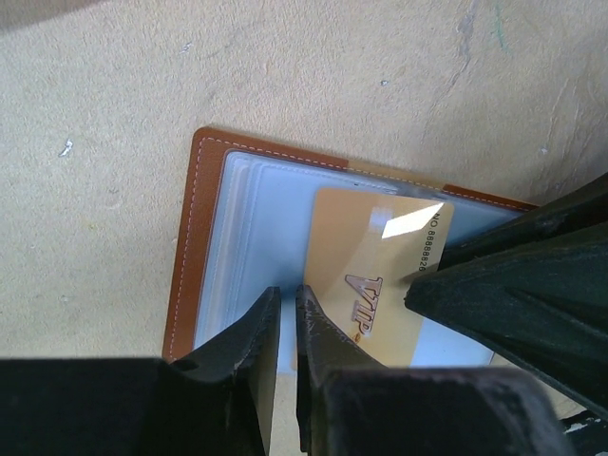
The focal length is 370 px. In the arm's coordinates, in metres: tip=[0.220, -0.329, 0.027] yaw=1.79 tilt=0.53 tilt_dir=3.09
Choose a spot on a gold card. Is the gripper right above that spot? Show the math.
Gold card: pixel (374, 241)
Where the gripper would land: (286, 287)
Gap right in the picture: about 0.035 m
Gap up in the picture: about 0.020 m
Picture right, in the arm's axes = (cos(yaw), sin(yaw)) = (cos(1.79), sin(1.79)) = (-0.217, 0.976)
Picture up, in the arm's axes = (-sin(yaw), cos(yaw)) = (-0.976, -0.217)
Move = gap right * picture right + gap up * picture up = 0.035 * (-0.217, 0.976) + 0.020 * (-0.976, -0.217) = (-0.027, 0.030) m
New position = tip + move = (0.220, -0.329) + (-0.027, 0.030) = (0.193, -0.299) m
Distance to move = sqrt((-0.027)^2 + 0.030^2) = 0.040 m
Lined up (within 0.02 m)? 0.040 >= 0.02, so no
